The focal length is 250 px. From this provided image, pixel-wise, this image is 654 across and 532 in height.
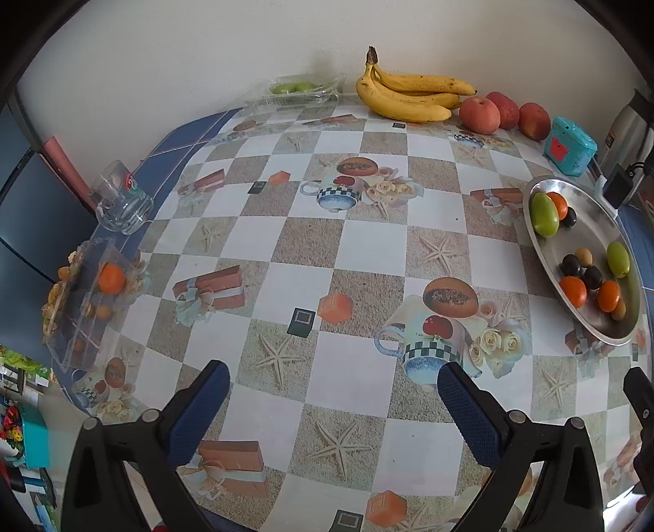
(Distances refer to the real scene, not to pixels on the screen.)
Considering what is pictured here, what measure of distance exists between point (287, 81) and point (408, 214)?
44.8 cm

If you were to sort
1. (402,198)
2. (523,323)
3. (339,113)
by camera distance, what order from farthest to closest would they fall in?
(339,113) > (402,198) > (523,323)

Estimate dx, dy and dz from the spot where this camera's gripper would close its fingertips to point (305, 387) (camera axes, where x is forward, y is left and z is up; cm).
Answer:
(6.2, 2.1, -4.6)

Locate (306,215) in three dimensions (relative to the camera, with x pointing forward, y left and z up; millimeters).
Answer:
(274, 28, 82)

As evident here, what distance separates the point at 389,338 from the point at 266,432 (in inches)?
5.10

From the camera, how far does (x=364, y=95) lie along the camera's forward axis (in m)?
0.34

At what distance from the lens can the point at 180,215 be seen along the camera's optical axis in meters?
0.32

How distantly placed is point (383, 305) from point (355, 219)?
10.2 centimetres

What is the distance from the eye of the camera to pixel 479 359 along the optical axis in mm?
180

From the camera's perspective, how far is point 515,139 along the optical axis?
12.03 inches

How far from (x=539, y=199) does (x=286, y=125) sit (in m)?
0.41

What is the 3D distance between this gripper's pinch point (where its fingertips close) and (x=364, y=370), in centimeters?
7.4

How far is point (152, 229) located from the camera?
0.32 m

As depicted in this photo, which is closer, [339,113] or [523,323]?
[523,323]

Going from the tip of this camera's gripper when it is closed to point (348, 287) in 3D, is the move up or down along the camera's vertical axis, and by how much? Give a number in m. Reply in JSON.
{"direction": "up", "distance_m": 0.036}

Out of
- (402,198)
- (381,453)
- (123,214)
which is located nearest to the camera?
(381,453)

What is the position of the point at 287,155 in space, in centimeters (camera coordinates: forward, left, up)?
(33.2, 6.6, 19.7)

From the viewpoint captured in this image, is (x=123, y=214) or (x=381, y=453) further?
(x=123, y=214)

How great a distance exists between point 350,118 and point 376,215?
0.777 ft

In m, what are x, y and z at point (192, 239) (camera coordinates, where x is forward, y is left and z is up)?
(0.288, 0.181, 0.064)

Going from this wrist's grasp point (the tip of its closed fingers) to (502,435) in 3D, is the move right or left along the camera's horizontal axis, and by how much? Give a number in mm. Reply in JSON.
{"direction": "right", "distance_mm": 55}

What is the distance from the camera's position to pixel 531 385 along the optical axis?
0.16 m

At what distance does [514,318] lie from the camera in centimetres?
18.9

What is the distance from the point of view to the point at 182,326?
0.767 feet

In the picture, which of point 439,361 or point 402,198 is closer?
point 439,361

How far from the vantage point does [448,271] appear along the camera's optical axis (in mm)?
220

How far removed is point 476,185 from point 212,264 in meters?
0.34
